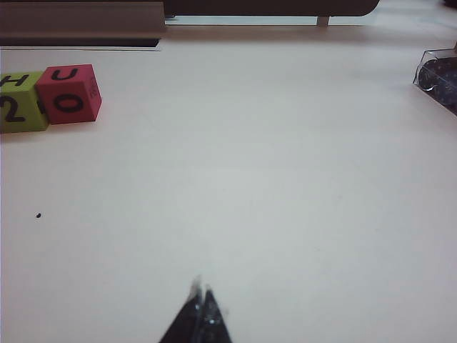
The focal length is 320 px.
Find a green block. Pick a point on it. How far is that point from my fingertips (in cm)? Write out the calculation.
Where the fingertips would meet: pixel (202, 297), depth ≈ 9.6 cm
Green block: pixel (21, 103), depth ≈ 34.7 cm
Ahead = object depth - fingertip depth = 34.7 - 9.6 = 25.1 cm
Right of the fingertips ≈ -21.5 cm
Down from the fingertips ≈ -10.8 cm
Straight-line distance = sqrt(ahead^2 + right^2 + down^2) = sqrt(25.1^2 + (-21.5)^2 + (-10.8)^2) = 34.8 cm
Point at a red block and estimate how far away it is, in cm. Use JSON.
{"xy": [68, 93], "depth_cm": 36.1}
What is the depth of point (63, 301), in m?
0.210
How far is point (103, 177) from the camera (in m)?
0.307
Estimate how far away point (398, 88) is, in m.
0.450
